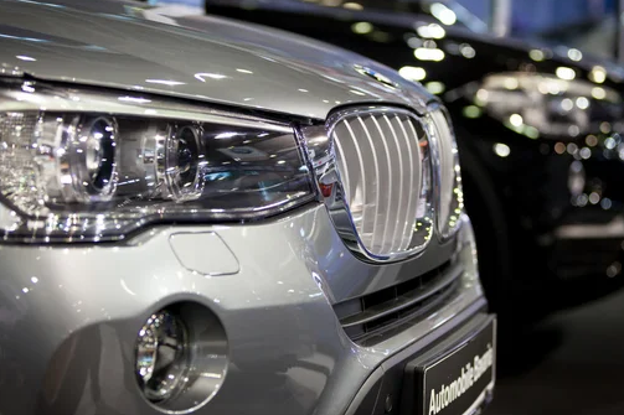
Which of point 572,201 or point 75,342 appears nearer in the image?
point 75,342

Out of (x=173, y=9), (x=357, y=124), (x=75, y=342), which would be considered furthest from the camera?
(x=173, y=9)

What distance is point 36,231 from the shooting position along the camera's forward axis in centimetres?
115

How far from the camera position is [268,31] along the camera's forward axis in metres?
2.00

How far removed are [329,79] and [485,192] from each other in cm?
129

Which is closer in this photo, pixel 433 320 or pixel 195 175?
pixel 195 175

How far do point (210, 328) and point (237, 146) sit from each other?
0.93ft

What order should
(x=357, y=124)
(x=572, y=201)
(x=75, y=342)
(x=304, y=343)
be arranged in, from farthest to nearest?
(x=572, y=201)
(x=357, y=124)
(x=304, y=343)
(x=75, y=342)

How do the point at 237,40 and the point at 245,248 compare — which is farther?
the point at 237,40

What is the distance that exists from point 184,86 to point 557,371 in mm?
2299

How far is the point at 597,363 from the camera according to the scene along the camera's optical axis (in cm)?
336

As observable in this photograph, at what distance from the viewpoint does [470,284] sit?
6.59ft

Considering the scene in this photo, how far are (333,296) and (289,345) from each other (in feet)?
0.45

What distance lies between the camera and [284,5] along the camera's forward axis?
362 cm

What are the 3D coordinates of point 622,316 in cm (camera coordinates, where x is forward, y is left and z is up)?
(410, -135, -48)

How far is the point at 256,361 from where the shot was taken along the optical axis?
4.08ft

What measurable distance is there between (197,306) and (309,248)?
0.69ft

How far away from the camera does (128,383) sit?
1.14 m

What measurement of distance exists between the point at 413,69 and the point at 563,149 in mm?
538

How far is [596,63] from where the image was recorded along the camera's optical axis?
11.2ft

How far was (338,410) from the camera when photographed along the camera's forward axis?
4.45 ft

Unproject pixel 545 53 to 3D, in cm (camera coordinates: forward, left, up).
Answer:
(324, -80, 53)

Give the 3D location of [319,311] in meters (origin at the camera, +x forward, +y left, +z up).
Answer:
(1.33, -0.01, -0.15)
